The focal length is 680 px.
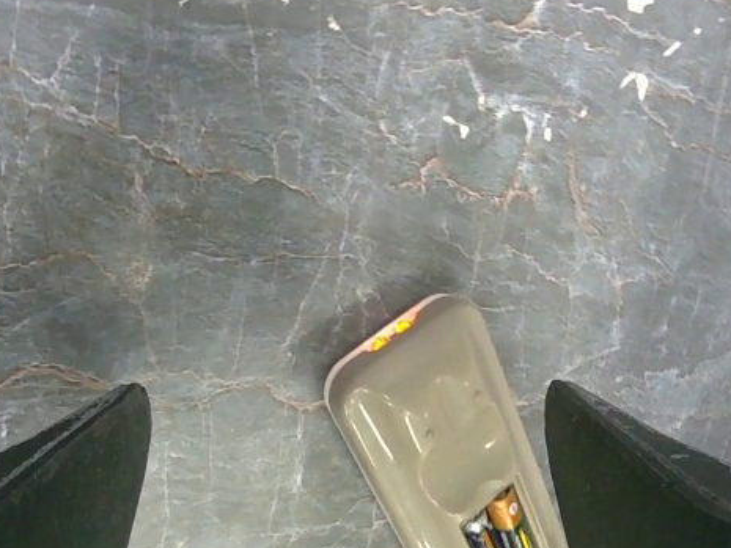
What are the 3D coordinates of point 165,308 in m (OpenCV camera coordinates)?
(-0.047, 0.008, 0.157)

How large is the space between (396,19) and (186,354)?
0.098 metres

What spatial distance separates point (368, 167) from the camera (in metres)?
0.178

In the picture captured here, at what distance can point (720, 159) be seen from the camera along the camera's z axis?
0.251 metres

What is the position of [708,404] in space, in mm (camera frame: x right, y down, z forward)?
(141, 54, 278)

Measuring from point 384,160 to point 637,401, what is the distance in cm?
14.5

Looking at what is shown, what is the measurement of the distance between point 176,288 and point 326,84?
6.1 cm

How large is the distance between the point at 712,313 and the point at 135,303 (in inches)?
8.67

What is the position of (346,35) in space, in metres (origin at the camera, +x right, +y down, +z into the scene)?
(-0.005, -0.057, 0.168)

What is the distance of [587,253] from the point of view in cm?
22.5

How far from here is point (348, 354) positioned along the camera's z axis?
18.5 centimetres

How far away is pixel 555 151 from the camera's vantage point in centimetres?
20.9

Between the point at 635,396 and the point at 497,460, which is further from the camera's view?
the point at 635,396

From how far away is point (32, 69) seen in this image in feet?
0.444

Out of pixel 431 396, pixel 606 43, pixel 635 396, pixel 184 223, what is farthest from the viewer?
pixel 635 396

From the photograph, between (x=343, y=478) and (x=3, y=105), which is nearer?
(x=3, y=105)

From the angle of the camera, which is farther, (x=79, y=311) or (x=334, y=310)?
(x=334, y=310)

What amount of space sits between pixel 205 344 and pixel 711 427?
22.6 cm

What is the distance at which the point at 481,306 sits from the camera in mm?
205

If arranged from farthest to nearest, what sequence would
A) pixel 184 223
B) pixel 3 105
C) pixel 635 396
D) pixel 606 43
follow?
pixel 635 396, pixel 606 43, pixel 184 223, pixel 3 105

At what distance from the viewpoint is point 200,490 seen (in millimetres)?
170

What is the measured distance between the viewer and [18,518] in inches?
3.42

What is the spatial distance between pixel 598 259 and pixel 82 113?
0.163 metres
